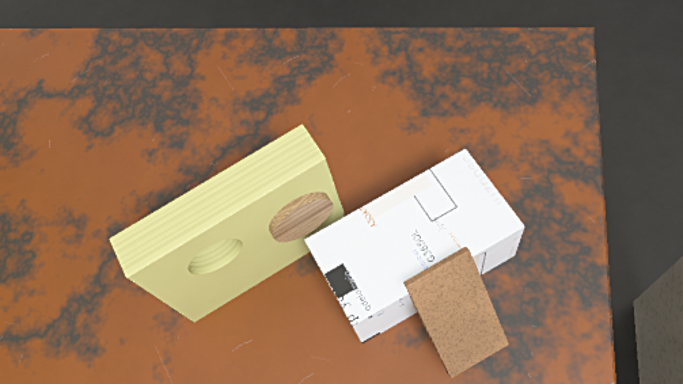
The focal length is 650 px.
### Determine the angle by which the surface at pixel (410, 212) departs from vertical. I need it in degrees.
90 deg.

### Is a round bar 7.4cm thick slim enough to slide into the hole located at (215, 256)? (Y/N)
N.

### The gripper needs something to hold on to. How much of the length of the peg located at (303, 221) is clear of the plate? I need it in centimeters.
0.7cm.

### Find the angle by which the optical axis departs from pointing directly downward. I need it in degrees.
24 deg.

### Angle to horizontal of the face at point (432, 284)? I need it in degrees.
53 deg.

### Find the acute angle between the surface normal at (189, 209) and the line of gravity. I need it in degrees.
0 deg.

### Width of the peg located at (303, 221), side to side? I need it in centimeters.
4.7cm.

